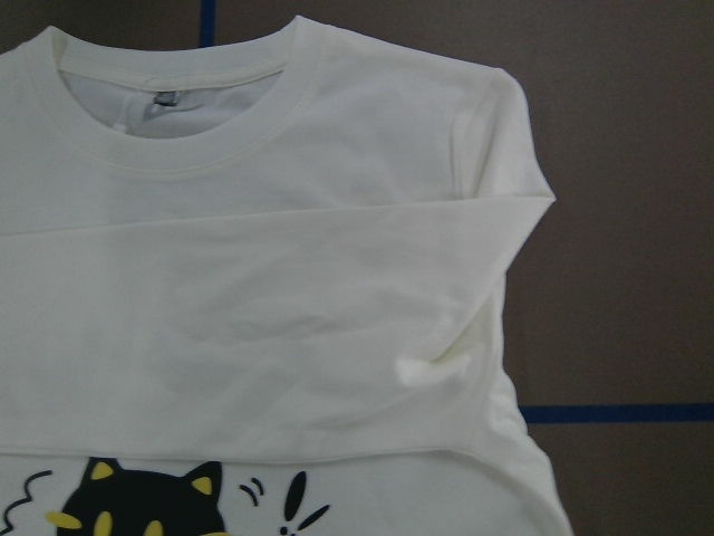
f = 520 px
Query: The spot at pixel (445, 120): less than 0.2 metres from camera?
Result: no
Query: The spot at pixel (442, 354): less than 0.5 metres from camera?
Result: yes
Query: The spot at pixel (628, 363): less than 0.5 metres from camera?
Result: yes
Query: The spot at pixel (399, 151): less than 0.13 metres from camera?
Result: no
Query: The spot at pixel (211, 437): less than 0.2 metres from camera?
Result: no
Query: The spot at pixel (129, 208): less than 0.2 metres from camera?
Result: no
